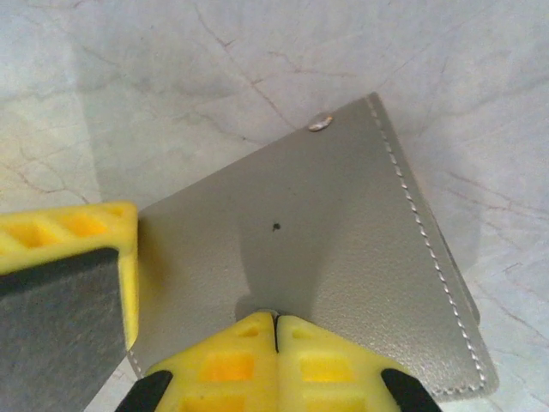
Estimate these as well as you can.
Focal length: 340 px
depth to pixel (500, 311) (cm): 9.7
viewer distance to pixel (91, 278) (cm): 6.6
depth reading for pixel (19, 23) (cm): 12.0
